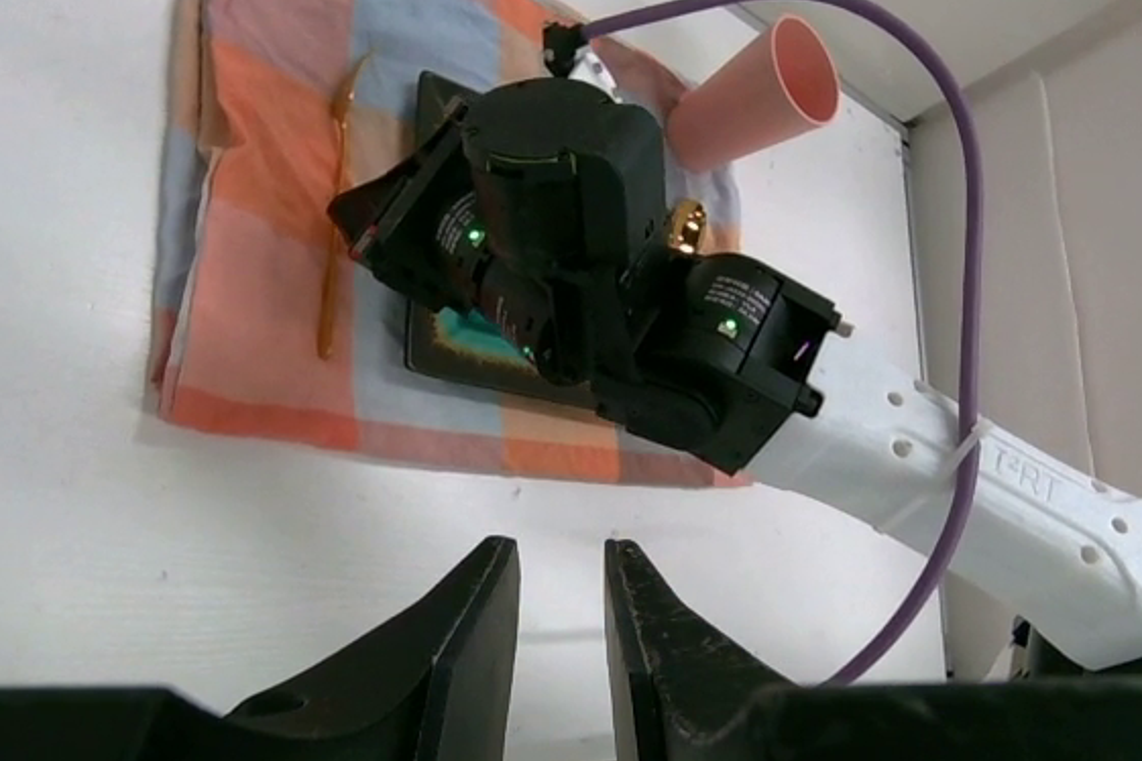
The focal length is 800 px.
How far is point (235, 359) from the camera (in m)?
0.423
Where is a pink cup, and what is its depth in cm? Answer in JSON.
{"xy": [774, 92], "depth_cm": 59.4}
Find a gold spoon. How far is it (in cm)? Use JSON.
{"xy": [345, 96], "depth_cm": 48.6}
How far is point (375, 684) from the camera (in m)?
0.080
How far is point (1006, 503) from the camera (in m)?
0.315
